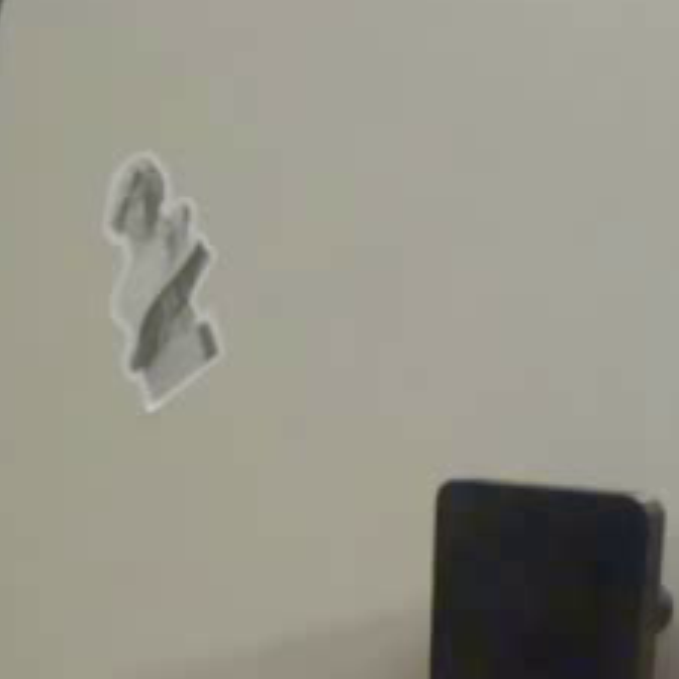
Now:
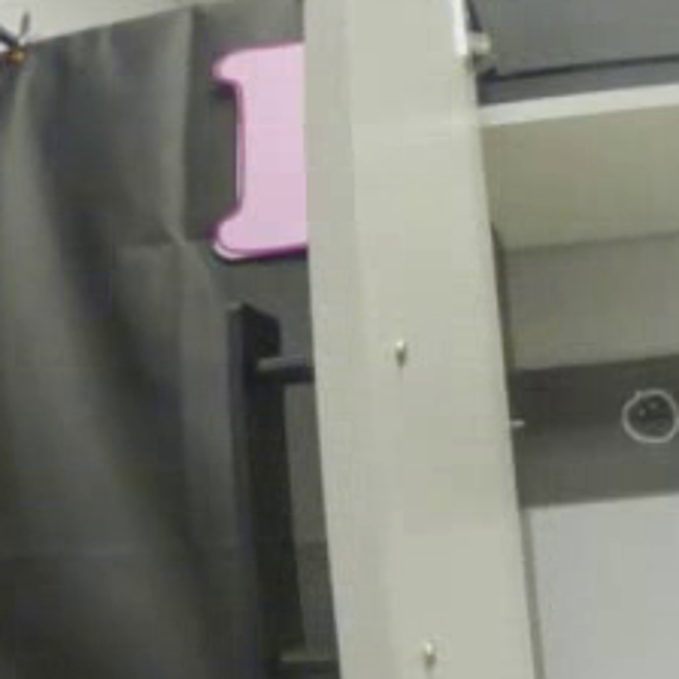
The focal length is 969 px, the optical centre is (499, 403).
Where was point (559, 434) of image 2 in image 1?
hidden
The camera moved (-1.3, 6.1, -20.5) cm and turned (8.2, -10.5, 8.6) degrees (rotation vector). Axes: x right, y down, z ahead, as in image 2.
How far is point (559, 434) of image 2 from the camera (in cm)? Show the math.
Match in image 1: hidden, so can't triangulate
Depth ≈ 75.1 cm
